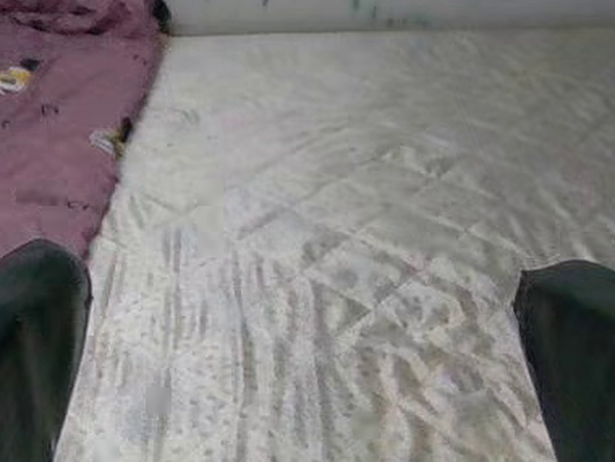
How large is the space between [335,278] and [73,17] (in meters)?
0.820

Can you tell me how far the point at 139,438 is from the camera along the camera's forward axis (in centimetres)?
55.4

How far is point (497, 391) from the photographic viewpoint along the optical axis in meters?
0.612

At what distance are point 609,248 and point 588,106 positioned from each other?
39.8 cm

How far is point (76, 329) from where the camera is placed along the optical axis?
94 mm

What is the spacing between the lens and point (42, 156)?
2.903ft

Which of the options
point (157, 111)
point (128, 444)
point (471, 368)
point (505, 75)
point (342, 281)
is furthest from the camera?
point (505, 75)

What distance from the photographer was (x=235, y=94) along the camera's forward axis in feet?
3.674

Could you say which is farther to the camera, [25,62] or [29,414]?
[25,62]

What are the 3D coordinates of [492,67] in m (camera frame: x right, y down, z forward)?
(0.334, -0.296, 1.239)

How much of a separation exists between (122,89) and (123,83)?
23 millimetres

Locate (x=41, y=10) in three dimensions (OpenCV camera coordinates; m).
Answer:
(-0.507, -0.419, 1.227)

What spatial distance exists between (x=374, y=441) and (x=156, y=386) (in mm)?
204

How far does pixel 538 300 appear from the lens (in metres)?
0.101

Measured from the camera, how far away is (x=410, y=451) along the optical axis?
0.555 meters

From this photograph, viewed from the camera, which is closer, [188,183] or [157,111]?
[188,183]

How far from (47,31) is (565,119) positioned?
0.929 meters

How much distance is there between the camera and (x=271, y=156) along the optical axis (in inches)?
37.46

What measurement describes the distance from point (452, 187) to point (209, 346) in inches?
16.32

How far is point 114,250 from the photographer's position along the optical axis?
76.6 centimetres

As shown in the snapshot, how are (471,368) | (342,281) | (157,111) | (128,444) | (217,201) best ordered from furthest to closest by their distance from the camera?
(157,111)
(217,201)
(342,281)
(471,368)
(128,444)

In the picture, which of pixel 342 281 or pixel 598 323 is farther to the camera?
pixel 342 281

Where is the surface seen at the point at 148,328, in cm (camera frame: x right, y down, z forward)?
(-16.3, 10.0, 66.2)
